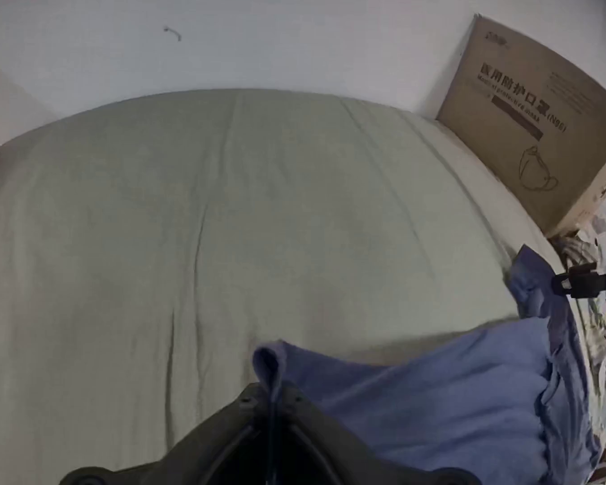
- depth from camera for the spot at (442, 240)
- Around 344 millimetres
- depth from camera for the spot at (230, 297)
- Around 216 millimetres
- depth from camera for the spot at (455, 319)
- Around 259 millimetres
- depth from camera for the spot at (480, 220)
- Around 422 millimetres
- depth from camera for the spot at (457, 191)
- Around 467 millimetres
